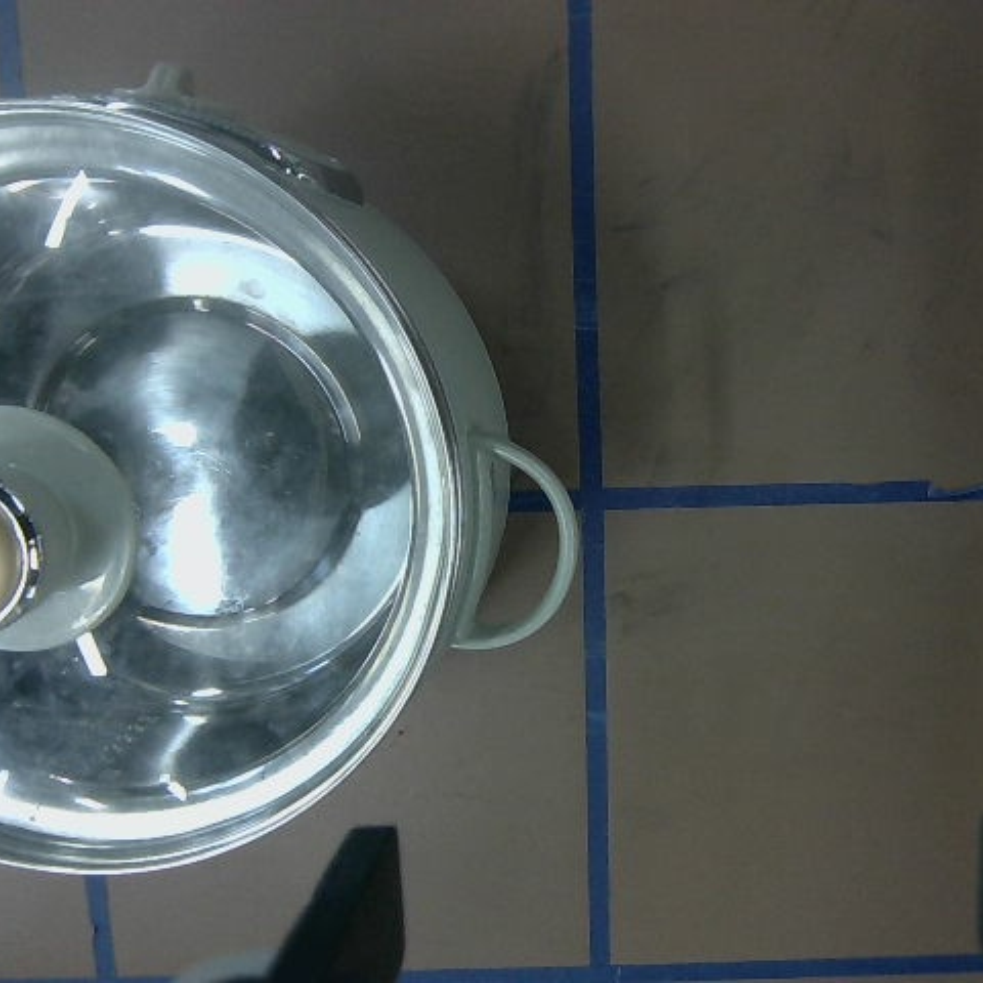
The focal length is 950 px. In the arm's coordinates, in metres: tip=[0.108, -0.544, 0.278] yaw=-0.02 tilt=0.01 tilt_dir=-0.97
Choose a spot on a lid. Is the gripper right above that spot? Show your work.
Lid: pixel (152, 291)
Where the gripper would land: (636, 559)
Offset right in the picture ≈ -0.175 m
Offset up in the picture ≈ 0.116 m
Picture right, in the arm's axes = (cos(yaw), sin(yaw)) = (cos(-0.02), sin(-0.02)) = (1.000, -0.020)
Picture up, in the arm's axes = (-sin(yaw), cos(yaw)) = (0.020, 1.000)
Move = offset right × picture right + offset up × picture up = -0.175 × (1.000, -0.020) + 0.116 × (0.020, 1.000) = (-0.173, 0.120) m
New position = tip + move = (0.108, -0.544) + (-0.173, 0.120) = (-0.065, -0.424) m
Length of the move = √((-0.173)² + 0.120²) = 0.211 m
Lined up (within 0.02 m)? 0.211 ≥ 0.02, so no
